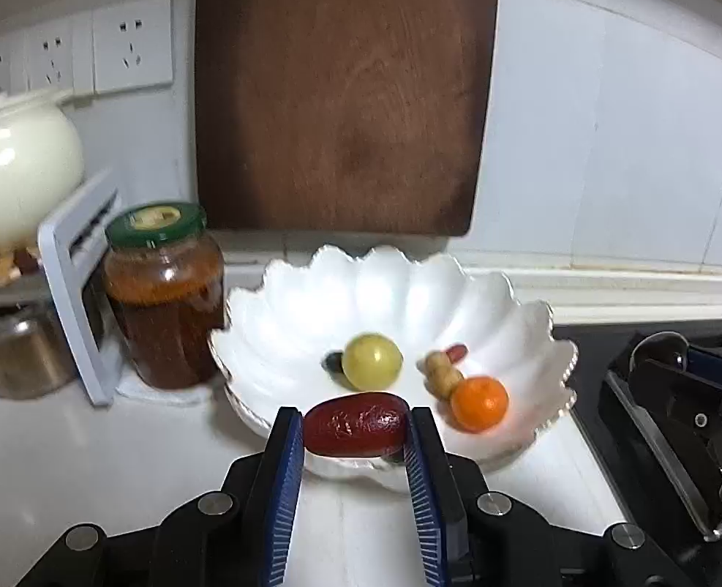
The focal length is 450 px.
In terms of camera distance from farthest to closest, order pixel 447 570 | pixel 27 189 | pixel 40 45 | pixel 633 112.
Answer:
1. pixel 633 112
2. pixel 40 45
3. pixel 27 189
4. pixel 447 570

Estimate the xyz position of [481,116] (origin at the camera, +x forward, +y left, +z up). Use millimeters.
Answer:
(387, -113, 165)

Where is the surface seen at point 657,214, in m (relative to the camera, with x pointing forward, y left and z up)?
(0.488, -0.385, 0.104)

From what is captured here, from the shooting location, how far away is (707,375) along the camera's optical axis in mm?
144

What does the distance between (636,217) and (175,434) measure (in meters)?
0.562

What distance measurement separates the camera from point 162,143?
40.3 cm

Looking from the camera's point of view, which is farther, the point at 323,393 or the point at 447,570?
the point at 323,393

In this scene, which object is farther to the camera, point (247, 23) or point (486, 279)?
point (486, 279)

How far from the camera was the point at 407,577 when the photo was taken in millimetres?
234

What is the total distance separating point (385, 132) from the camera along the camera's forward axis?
15.39 inches

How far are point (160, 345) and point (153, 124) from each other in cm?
22.4

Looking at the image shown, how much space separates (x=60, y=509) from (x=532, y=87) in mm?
560

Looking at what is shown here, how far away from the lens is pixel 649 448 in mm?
316

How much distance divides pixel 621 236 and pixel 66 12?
0.684 metres

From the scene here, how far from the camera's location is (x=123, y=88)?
1.195ft

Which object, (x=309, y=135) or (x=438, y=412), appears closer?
(x=438, y=412)

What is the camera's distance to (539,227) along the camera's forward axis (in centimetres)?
48.7

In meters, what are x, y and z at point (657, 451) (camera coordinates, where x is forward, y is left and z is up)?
(0.303, -0.251, -0.131)

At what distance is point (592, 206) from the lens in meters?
0.478

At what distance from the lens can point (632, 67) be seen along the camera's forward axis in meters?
0.391

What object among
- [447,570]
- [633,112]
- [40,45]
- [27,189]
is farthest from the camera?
[633,112]

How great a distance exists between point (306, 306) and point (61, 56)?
0.367 meters

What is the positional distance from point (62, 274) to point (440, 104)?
341 mm
